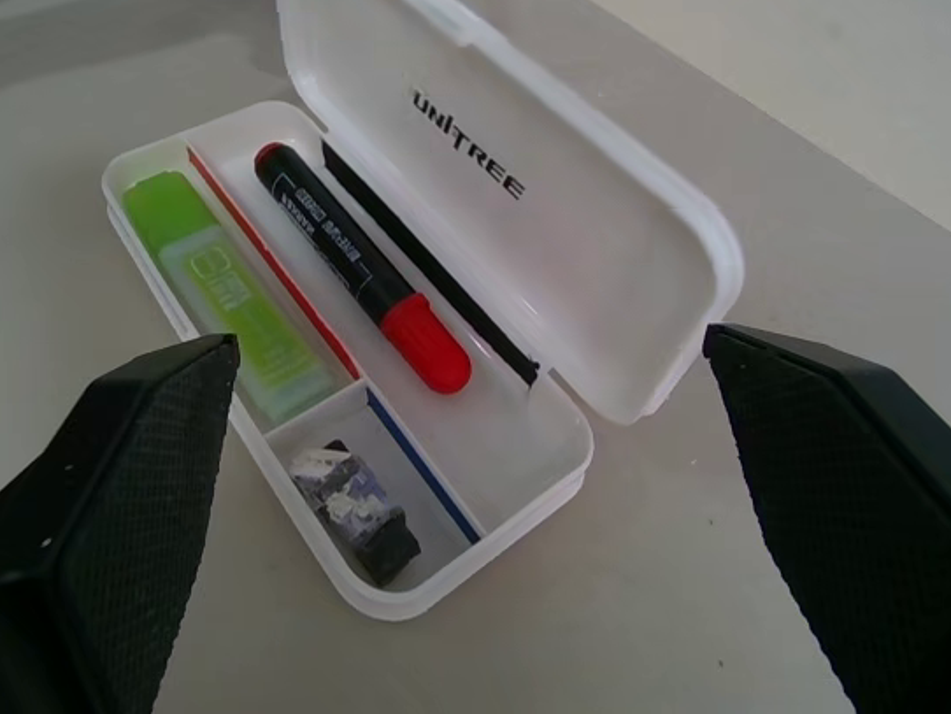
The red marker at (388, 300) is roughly 0.018m across.
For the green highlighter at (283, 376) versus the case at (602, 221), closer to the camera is the case.
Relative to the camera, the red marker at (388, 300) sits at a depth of 0.252m.
